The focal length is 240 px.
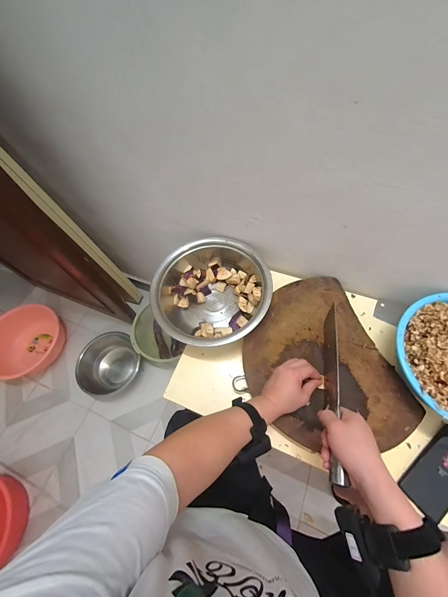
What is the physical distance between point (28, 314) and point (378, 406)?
1.330 m

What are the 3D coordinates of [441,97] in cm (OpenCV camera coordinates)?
(24.7, -22.8, 27.5)

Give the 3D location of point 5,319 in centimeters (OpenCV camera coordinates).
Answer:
(-94.6, 8.9, 105.2)

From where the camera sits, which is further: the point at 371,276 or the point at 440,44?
the point at 371,276

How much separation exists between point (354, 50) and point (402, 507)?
529 mm

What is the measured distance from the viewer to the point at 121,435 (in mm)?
934

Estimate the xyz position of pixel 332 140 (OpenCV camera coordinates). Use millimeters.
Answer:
(160, -233, 357)

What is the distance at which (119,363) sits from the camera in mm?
1088

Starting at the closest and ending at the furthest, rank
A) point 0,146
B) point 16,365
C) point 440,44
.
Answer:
point 440,44, point 0,146, point 16,365

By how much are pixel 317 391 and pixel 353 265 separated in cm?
29.0

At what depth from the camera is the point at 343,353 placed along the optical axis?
20.76 inches

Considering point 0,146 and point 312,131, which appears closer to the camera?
point 312,131

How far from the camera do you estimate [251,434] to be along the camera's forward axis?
0.402 m

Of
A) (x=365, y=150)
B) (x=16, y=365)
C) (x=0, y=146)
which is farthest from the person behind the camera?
(x=16, y=365)

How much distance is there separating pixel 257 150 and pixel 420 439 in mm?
633

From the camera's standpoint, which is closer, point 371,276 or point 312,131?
point 312,131

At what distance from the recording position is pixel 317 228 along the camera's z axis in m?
0.516

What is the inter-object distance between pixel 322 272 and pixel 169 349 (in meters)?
0.719

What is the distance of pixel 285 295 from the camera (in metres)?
0.599

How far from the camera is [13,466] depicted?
895 millimetres

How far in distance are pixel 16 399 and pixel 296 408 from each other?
1.192 meters

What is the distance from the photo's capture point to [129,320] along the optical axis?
108.2 centimetres

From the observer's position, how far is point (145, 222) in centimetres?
120.5
